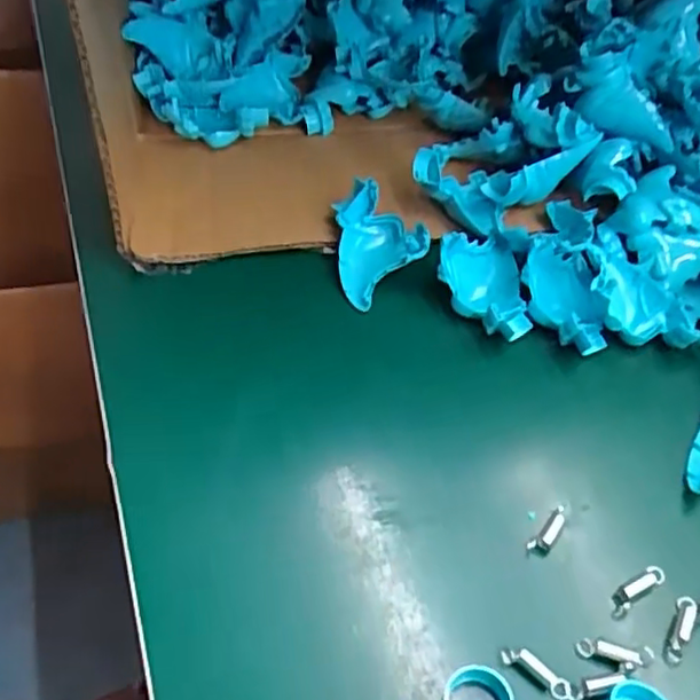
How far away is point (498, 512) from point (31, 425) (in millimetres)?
609

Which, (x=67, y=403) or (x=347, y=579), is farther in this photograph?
(x=67, y=403)

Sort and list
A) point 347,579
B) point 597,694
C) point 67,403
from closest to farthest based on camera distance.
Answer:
point 597,694 < point 347,579 < point 67,403

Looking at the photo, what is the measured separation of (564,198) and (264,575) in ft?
1.27

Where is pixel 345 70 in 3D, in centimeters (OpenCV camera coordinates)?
(-0.3, -19.2, 50.6)

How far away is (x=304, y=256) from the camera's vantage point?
17.24 inches

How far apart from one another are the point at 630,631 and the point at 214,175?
0.39m

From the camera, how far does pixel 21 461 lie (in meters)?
0.93

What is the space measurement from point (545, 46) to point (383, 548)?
1.285ft

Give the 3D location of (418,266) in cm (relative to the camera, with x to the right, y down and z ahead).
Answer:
(3.9, -4.8, 42.2)

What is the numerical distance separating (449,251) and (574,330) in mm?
79

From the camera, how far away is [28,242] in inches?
48.54

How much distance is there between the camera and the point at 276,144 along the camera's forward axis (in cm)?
52.5

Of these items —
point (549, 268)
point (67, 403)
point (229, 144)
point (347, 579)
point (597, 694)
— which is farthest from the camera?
point (67, 403)

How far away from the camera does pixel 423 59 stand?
1.708ft

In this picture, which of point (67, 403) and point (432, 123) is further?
point (67, 403)

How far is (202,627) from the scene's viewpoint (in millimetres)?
647

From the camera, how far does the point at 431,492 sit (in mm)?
550

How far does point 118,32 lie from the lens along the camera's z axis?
1.537 ft

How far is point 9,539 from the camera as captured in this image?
3.129ft

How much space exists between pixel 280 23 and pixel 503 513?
392 mm

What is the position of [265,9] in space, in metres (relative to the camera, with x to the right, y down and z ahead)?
(-0.060, -0.241, 0.525)

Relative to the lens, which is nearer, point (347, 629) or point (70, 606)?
point (347, 629)
